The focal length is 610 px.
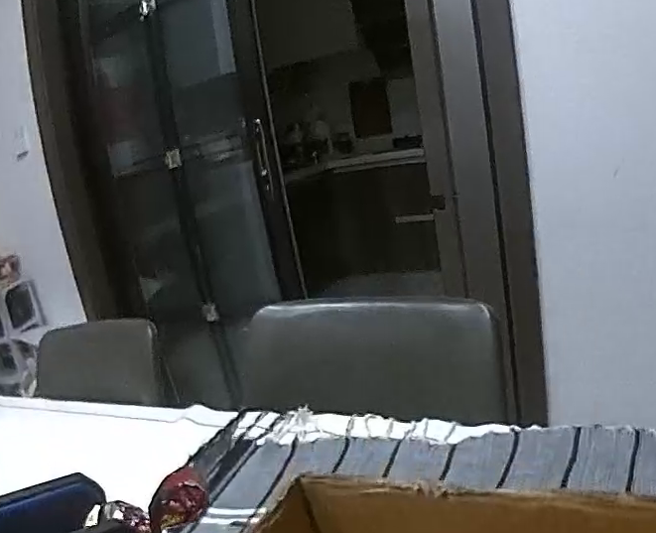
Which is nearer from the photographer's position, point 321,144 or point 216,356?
point 216,356

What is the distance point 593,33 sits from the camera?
1.104 meters

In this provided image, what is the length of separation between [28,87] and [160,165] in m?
0.626

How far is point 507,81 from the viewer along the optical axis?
1.226 m

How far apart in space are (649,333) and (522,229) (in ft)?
1.209

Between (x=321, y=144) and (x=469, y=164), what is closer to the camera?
(x=469, y=164)

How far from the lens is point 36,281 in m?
2.180

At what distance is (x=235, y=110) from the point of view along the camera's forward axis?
168.6 cm

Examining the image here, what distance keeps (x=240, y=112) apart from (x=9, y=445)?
1.077 metres

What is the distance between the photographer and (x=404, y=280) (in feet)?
11.458

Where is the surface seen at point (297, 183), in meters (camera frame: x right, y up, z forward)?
(-0.189, 0.488, 3.568)

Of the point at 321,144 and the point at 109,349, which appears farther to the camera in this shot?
the point at 321,144

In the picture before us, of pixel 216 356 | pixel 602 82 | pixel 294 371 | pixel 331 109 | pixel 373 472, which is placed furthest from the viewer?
pixel 331 109

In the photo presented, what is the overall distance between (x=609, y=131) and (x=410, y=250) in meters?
2.426

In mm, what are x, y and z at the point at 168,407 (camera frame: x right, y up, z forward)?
(-246, -198, 889)

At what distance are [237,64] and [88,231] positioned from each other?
0.850m

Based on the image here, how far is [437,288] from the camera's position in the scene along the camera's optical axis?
320.2 centimetres

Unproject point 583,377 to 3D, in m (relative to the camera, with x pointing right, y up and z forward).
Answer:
(0.597, -0.251, 1.332)

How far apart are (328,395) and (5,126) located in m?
1.901

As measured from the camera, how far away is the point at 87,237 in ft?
6.809

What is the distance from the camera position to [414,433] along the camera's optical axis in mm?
633

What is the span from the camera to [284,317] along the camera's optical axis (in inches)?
32.28

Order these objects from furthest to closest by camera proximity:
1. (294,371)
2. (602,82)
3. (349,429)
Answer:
1. (602,82)
2. (294,371)
3. (349,429)
